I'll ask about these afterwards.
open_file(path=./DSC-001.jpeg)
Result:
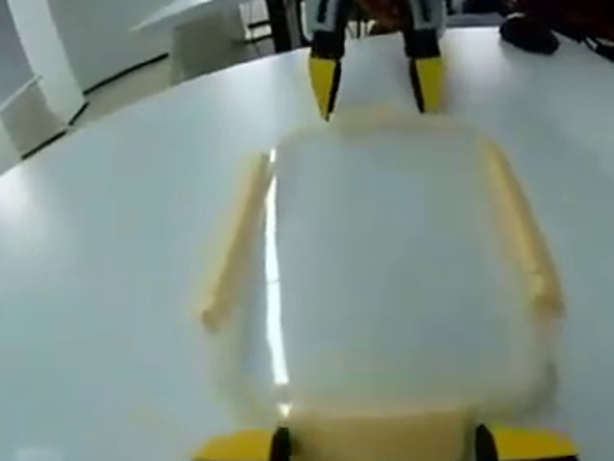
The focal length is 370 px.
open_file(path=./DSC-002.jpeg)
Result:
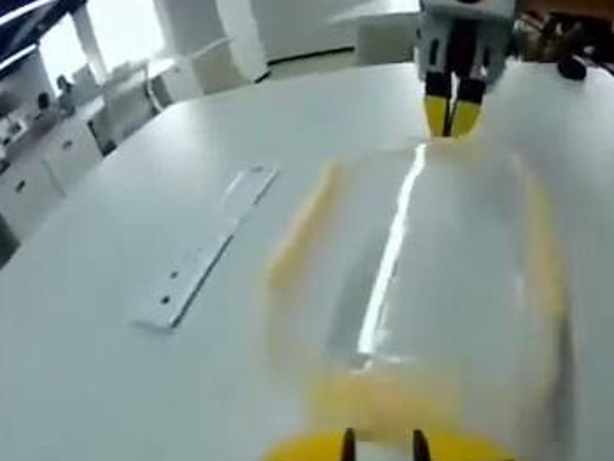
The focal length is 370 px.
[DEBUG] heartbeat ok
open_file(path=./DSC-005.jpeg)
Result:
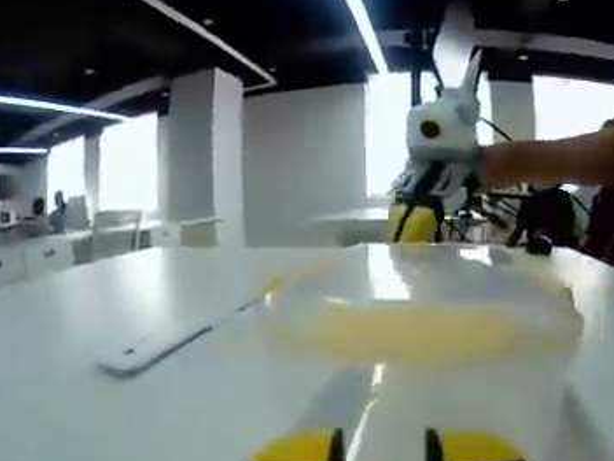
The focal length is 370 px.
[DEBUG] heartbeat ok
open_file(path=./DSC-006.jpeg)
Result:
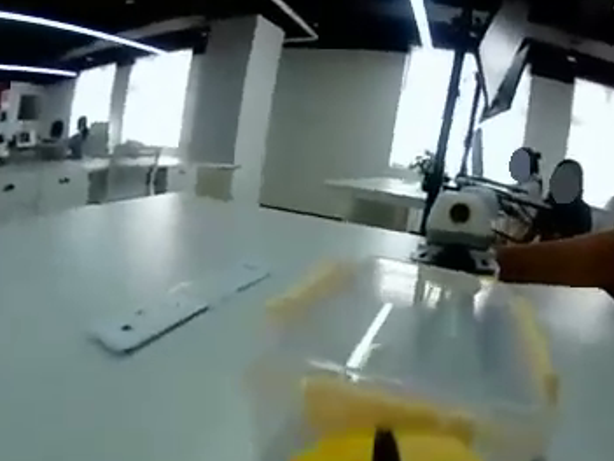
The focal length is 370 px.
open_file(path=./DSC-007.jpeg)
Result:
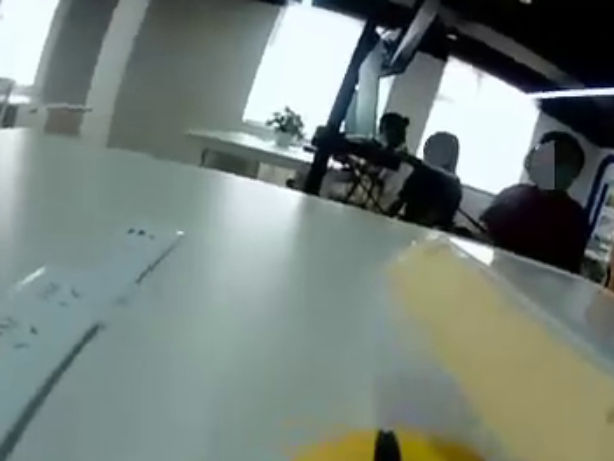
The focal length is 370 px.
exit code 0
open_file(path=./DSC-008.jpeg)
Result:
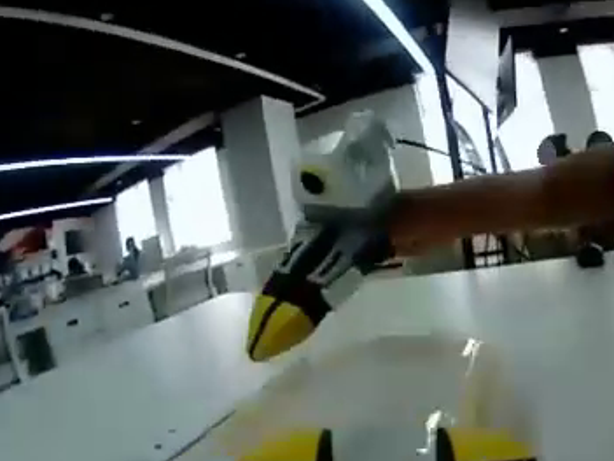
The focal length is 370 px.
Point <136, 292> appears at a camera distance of 2.357 meters.
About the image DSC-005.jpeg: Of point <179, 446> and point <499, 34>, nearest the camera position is point <179, 446>.
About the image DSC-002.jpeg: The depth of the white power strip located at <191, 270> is 0.358 meters.
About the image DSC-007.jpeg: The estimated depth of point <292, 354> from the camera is 0.191 meters.
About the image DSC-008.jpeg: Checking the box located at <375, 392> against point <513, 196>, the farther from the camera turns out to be the box located at <375, 392>.
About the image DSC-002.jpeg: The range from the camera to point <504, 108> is 0.477 meters.
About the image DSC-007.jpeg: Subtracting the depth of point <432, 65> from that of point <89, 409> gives -4.634 meters.
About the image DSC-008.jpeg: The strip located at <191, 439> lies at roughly 0.330 meters from the camera.
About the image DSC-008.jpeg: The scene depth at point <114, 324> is 2.108 meters.
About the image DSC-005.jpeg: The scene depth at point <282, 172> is 5.519 meters.
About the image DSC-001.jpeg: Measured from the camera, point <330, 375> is 0.141 meters away.
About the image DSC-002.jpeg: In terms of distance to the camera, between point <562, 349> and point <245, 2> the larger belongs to point <245, 2>.
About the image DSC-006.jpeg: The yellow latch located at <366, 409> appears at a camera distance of 0.118 meters.
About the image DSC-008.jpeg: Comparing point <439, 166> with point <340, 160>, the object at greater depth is point <439, 166>.
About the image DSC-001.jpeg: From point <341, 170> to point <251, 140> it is 0.094 meters.
